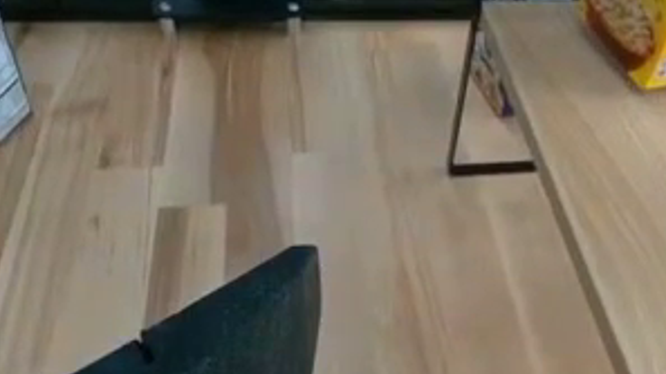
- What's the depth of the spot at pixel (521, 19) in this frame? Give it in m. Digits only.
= 0.419
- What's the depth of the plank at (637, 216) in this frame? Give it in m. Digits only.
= 0.310
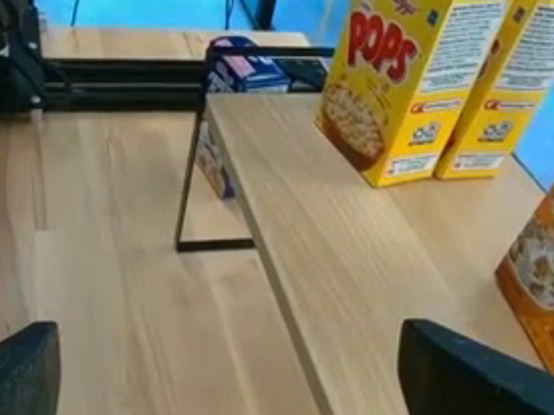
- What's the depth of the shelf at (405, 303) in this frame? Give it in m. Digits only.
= 0.335
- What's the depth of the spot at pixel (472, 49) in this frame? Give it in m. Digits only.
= 0.356
